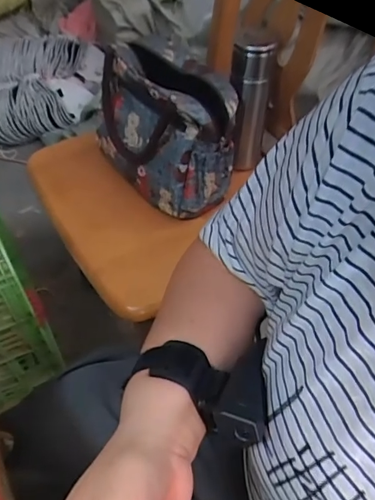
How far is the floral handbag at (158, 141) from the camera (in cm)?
70.9
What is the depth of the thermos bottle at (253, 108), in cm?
72.4
